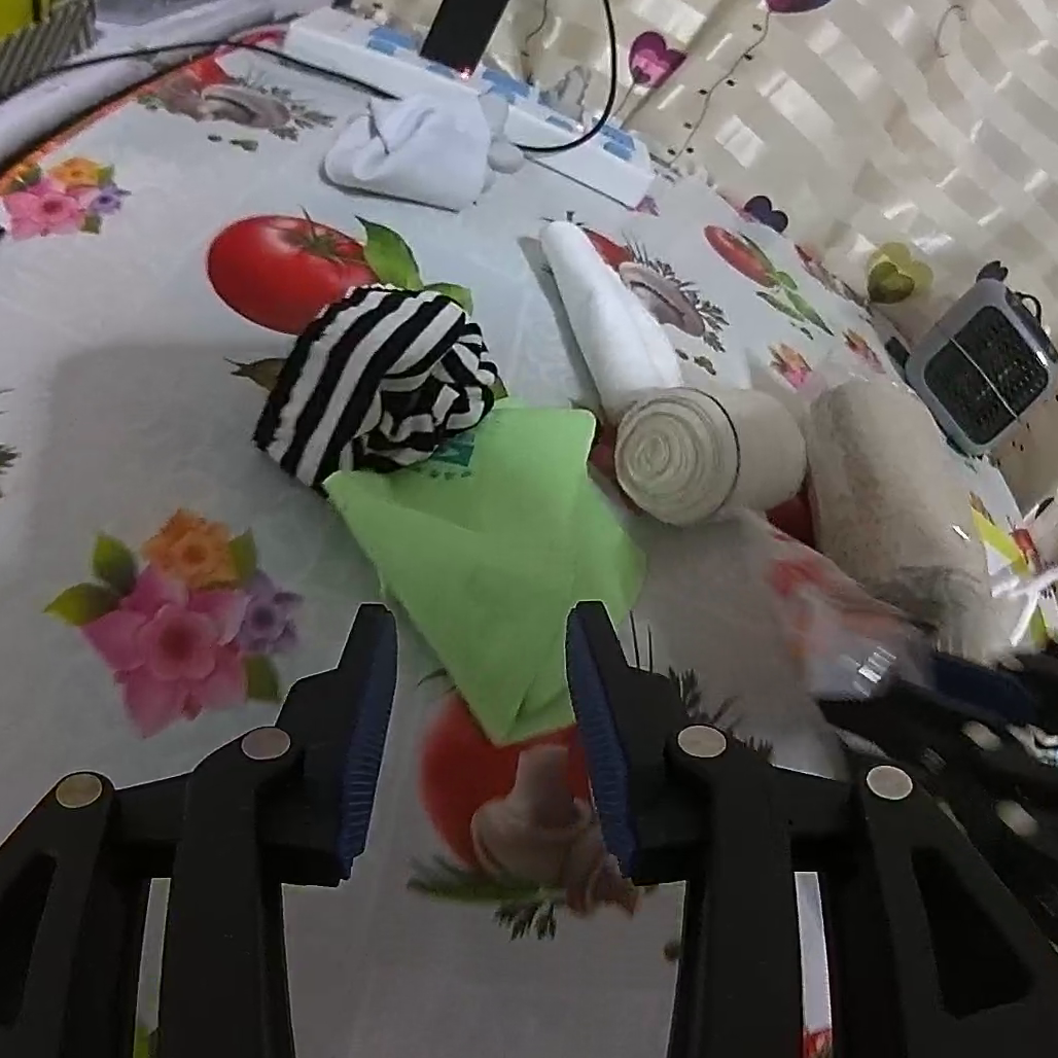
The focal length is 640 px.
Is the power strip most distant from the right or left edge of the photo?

right

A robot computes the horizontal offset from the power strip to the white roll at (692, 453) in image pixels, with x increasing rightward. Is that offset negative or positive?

positive

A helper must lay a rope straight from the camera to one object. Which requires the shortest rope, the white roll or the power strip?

the white roll

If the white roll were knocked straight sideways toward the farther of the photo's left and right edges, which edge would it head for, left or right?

left

